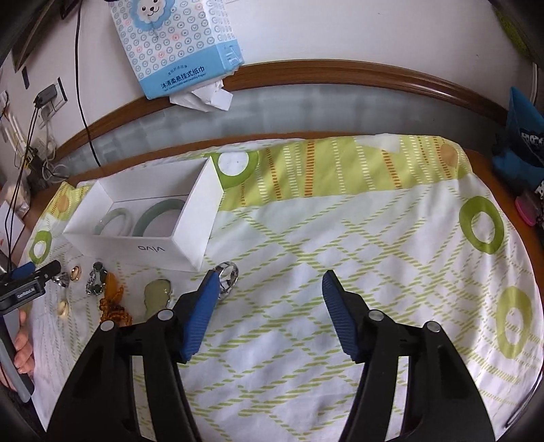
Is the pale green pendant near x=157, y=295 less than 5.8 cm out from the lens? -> no
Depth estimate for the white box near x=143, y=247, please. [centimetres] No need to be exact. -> 14 cm from the camera.
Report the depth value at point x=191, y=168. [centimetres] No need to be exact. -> Depth: 19 cm.
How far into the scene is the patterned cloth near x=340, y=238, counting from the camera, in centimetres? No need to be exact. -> That's 16 cm.
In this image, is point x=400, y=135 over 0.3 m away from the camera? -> no
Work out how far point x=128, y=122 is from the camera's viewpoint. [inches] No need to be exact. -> 13 in.
